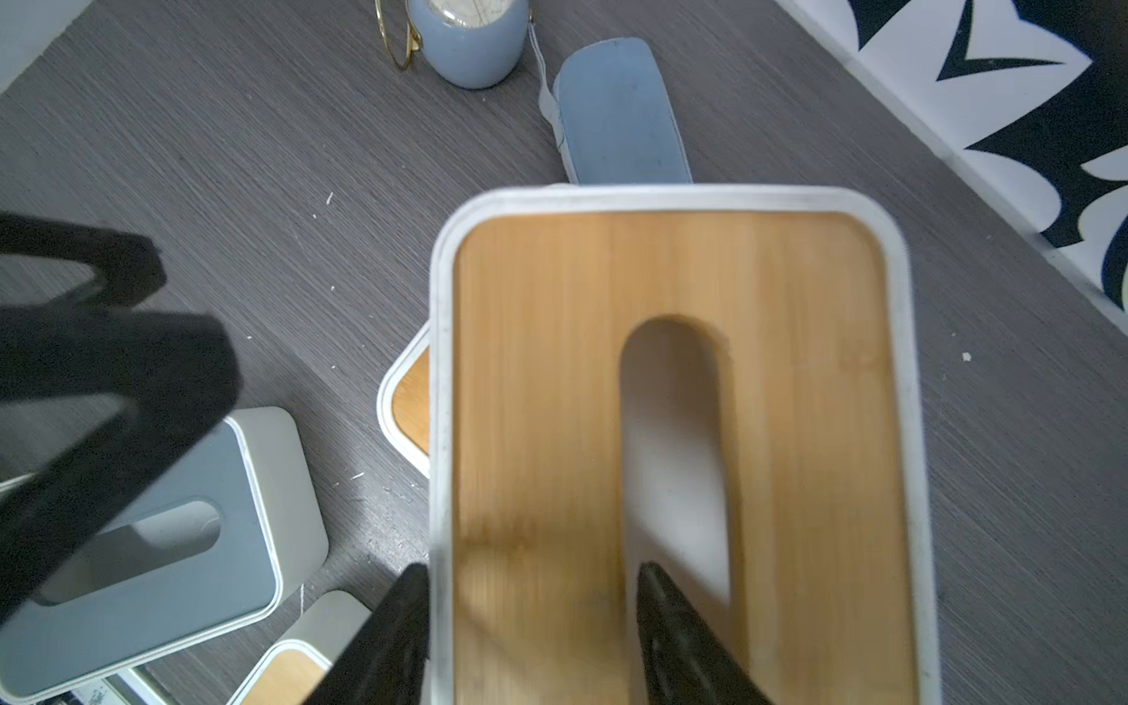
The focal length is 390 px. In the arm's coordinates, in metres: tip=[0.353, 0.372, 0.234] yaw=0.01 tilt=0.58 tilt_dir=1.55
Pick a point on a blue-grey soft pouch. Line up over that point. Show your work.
Blue-grey soft pouch: pixel (605, 106)
Where the gripper would land: (545, 580)
Gap right in the image ~ 0.044 m
Gap up in the image ~ 0.239 m
Image right, in the arm's axes = (cos(yaw), sin(yaw)) = (cos(0.01), sin(0.01)) = (1.000, 0.010)
Image up, in the arm's axes = (-sin(yaw), cos(yaw)) = (-0.010, 1.000)
Move = gap right * image right + gap up * image up = 0.044 * (1.000, 0.010) + 0.239 * (-0.010, 1.000) = (0.042, 0.239) m
Goal = tip + move = (0.353, 0.372) + (0.042, 0.239) = (0.395, 0.611) m
Distance to move = sqrt(0.042**2 + 0.239**2) = 0.243 m
Lined up before the move (within 0.02 m)? 0.243 >= 0.02, so no
